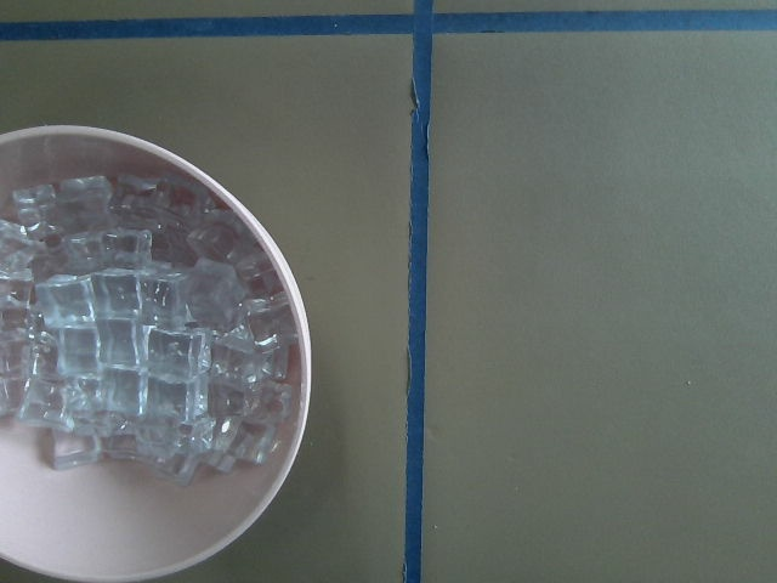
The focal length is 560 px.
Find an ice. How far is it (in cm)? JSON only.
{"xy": [66, 296], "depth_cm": 28.4}
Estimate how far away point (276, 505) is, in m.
0.350
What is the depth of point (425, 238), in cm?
32.0
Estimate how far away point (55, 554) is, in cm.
27.2
